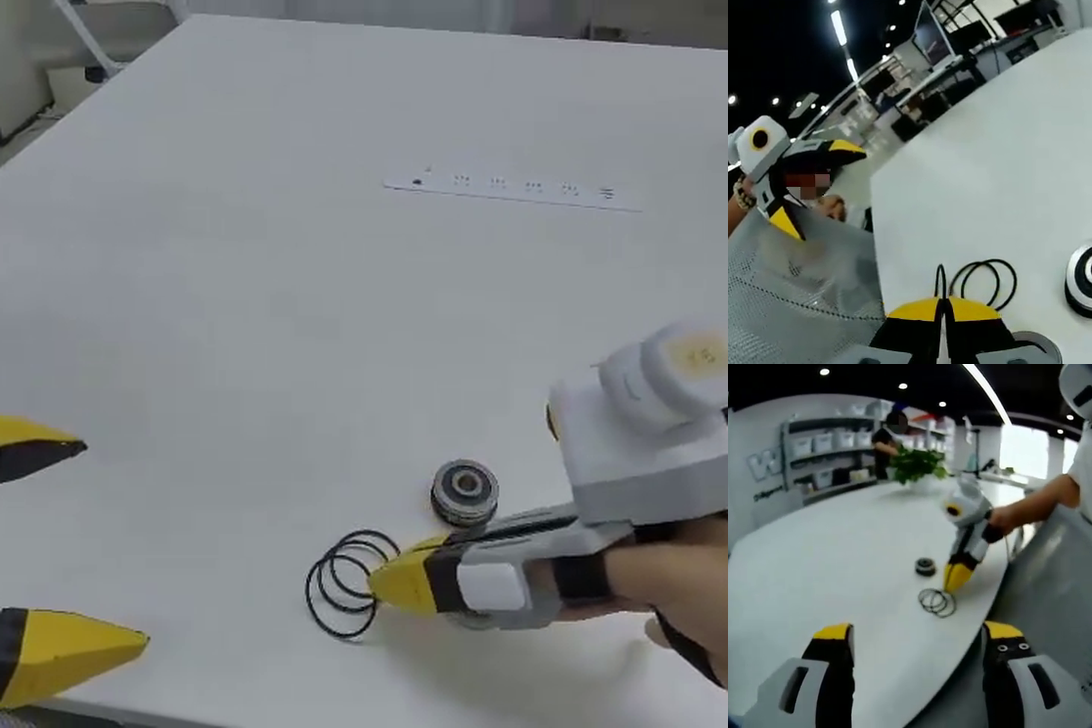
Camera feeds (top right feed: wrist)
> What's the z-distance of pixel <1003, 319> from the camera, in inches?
That's 3.9 in.
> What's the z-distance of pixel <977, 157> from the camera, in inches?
That's 10.5 in.
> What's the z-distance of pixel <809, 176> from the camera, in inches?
That's 10.4 in.
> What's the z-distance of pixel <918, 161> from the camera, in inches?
That's 16.0 in.
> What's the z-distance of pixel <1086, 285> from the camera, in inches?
That's 2.5 in.
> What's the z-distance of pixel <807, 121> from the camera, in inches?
That's 182.4 in.
